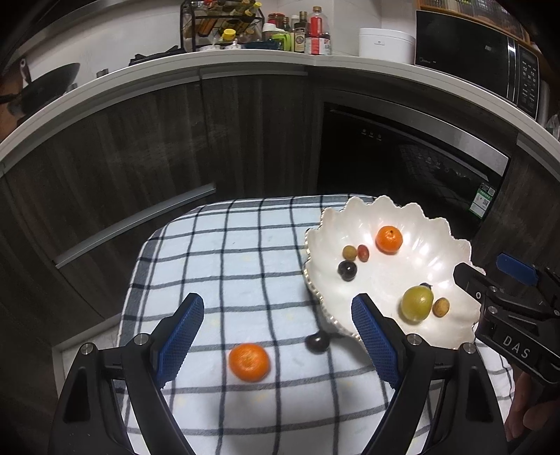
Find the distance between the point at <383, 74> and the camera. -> 392 mm or so.
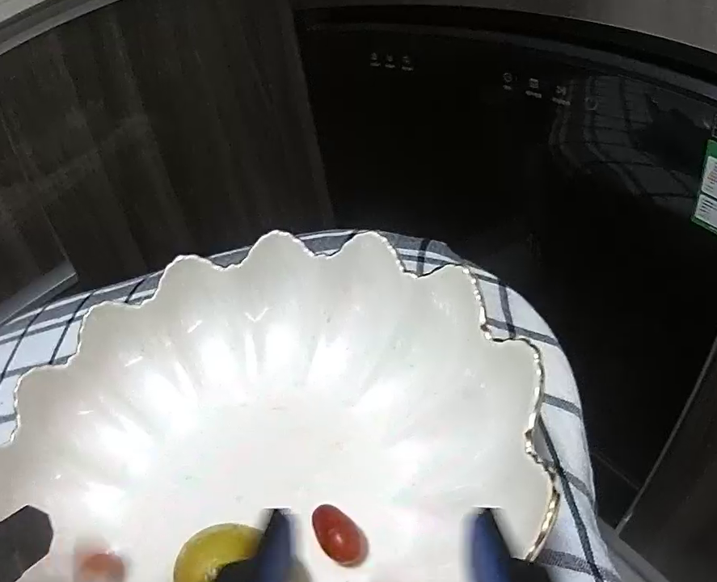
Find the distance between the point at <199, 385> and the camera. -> 292 mm or so.
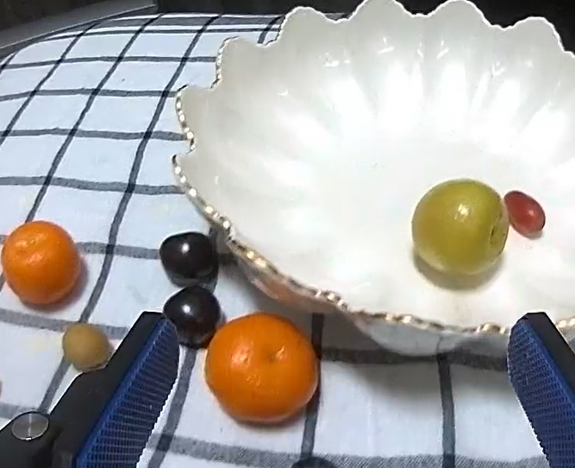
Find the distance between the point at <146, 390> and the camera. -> 101 mm or so.
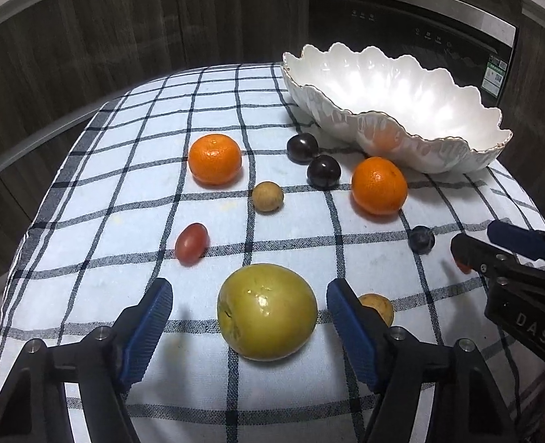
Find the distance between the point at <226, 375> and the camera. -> 116 mm or so.
